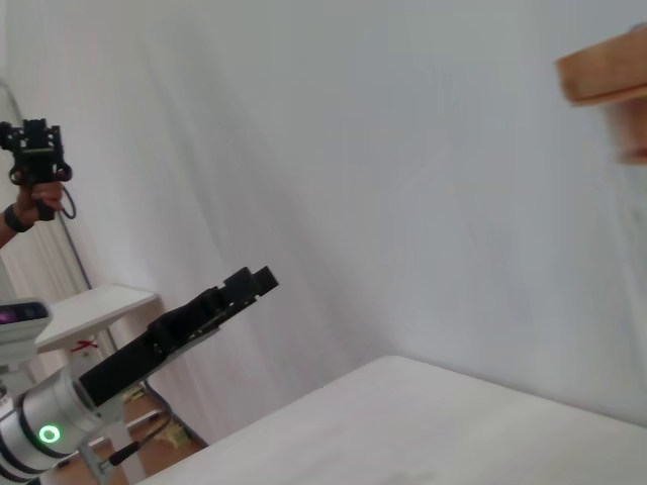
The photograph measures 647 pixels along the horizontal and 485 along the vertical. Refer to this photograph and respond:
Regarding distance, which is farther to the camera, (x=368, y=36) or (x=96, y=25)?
(x=96, y=25)

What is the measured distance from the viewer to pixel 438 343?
32.27 inches

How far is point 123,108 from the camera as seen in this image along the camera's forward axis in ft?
4.903

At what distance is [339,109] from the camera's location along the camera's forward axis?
0.816 m

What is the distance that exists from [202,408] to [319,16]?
137.5 cm

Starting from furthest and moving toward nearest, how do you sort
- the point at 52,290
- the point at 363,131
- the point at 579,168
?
the point at 52,290 → the point at 363,131 → the point at 579,168

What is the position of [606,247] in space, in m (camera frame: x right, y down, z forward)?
(0.253, 0.003, 0.567)

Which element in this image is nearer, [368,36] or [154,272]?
[368,36]

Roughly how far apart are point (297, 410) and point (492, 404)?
0.882ft

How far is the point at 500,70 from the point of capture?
1.945ft

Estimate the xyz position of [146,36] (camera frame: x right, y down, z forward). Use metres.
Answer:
(-0.371, -0.417, 1.241)

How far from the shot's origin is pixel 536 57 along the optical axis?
557 millimetres

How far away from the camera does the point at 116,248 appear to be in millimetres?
2045

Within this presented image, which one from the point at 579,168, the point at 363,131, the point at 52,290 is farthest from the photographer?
the point at 52,290

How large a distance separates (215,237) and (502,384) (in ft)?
2.454

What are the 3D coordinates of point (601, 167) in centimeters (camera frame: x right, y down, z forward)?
(23.8, -6.8, 54.4)

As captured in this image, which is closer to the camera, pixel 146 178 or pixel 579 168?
pixel 579 168

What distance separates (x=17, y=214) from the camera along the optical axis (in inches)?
41.71

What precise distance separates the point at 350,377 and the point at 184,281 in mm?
809

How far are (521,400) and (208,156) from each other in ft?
2.501

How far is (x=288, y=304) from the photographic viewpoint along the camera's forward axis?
3.741 feet

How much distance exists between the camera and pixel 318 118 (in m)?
0.860

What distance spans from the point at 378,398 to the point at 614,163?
0.421 meters
